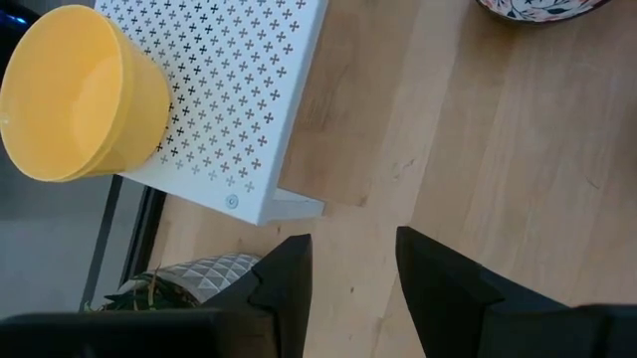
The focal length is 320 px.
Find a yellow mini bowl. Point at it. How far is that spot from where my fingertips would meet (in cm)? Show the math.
Where the fingertips would meet: pixel (350, 238), depth ≈ 11.0 cm
Yellow mini bowl: pixel (85, 94), depth ≈ 25.7 cm
Forward = object depth − fingertip depth = 25.7 − 11.0 = 14.7 cm
Right of the fingertips ≈ -20.0 cm
Down from the fingertips ≈ -8.9 cm
Straight-line distance = √(forward² + right² + down²) = √(14.7² + (-20.0)² + (-8.9)²) = 26.4 cm
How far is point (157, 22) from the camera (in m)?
0.258
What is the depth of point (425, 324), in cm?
8.3
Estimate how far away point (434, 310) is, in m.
0.077
